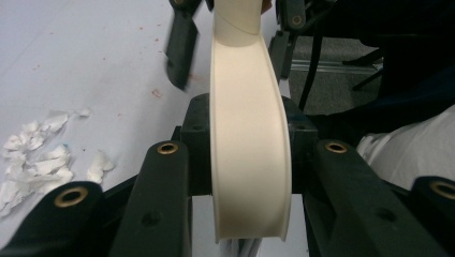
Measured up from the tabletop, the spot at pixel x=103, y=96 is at 0.0 centimetres.
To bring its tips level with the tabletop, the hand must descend 11.1 centimetres.
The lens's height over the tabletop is 19.7 centimetres.
